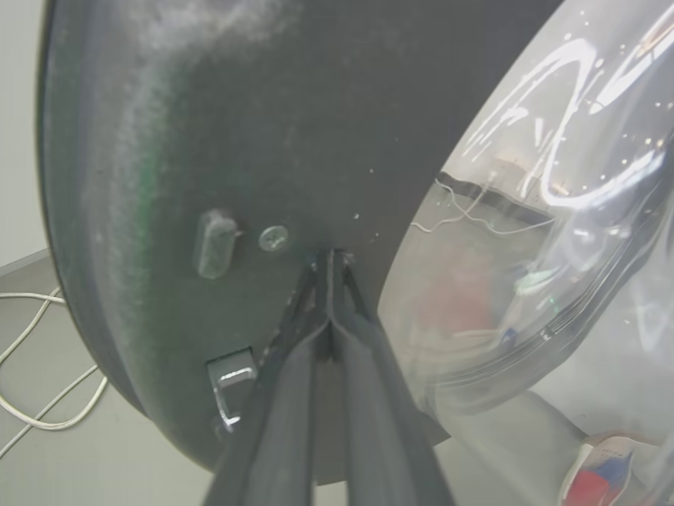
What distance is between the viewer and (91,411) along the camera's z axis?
0.595m

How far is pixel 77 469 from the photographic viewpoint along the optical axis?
533 millimetres

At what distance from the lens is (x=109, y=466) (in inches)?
21.28

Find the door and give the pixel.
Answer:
(227, 124)

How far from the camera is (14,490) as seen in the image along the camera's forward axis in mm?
502

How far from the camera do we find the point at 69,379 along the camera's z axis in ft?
2.059

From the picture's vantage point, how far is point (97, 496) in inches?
20.05

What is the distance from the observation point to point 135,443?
56.9 centimetres
